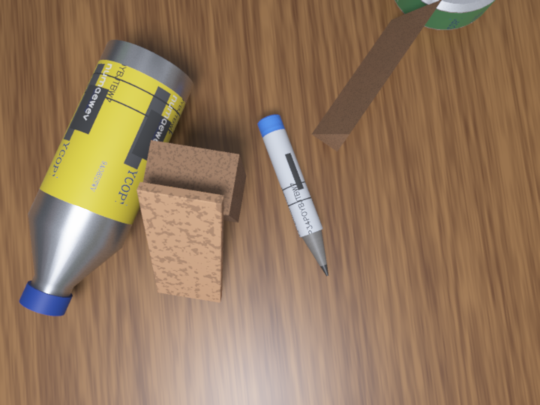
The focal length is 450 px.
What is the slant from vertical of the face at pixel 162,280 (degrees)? 35
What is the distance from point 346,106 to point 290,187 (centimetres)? 7.1
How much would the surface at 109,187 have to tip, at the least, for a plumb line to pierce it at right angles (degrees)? 34
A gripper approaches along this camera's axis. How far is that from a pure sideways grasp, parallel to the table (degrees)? 84
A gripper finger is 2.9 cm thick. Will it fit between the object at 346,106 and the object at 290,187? No
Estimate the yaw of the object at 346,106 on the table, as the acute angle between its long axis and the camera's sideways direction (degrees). 55
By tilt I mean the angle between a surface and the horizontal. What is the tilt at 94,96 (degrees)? 26
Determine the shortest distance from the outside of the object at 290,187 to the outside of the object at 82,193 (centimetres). 5.4
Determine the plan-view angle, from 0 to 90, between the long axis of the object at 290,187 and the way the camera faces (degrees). 20
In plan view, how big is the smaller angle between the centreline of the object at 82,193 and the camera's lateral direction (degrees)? 68
